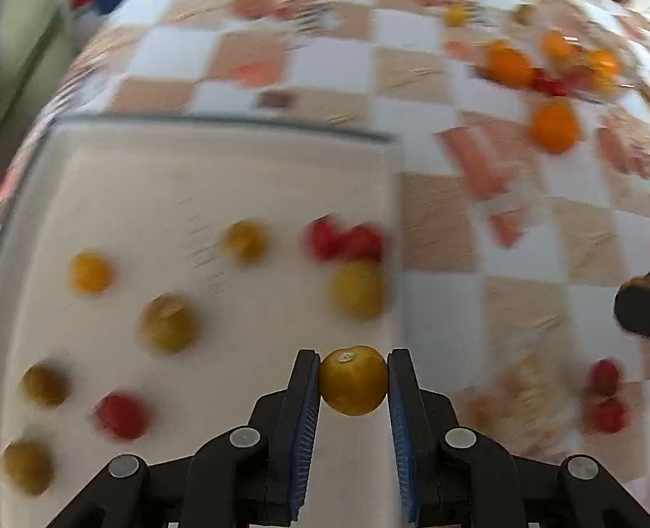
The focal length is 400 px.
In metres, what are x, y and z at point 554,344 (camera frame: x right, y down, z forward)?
(0.132, 0.047, 0.202)

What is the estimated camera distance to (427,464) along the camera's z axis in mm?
73

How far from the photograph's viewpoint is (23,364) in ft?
0.547

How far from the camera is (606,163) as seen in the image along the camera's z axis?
0.268m

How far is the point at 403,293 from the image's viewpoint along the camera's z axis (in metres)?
0.208

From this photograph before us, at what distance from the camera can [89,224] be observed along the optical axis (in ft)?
0.663

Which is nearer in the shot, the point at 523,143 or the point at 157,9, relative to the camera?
the point at 523,143

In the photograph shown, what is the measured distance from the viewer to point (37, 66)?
0.542 metres

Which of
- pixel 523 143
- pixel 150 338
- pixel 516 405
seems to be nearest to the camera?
pixel 150 338

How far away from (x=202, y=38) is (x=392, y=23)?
167 millimetres

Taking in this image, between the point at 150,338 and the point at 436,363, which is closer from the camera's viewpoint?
the point at 150,338

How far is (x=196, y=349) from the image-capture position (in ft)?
0.598

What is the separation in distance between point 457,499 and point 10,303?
0.753 ft

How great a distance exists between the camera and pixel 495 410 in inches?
7.29

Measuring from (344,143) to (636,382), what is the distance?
24.1 cm

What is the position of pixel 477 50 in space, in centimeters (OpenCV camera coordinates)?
(13.6, -19.5, 30.7)

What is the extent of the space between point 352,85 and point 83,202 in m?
0.198

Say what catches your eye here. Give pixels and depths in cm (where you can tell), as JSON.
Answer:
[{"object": "green chair", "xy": [20, 29]}, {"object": "orange", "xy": [553, 126], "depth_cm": 24.2}, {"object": "white tray", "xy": [194, 178], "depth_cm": 22.0}, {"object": "small round yellow fruit", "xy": [353, 379], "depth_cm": 11.3}]
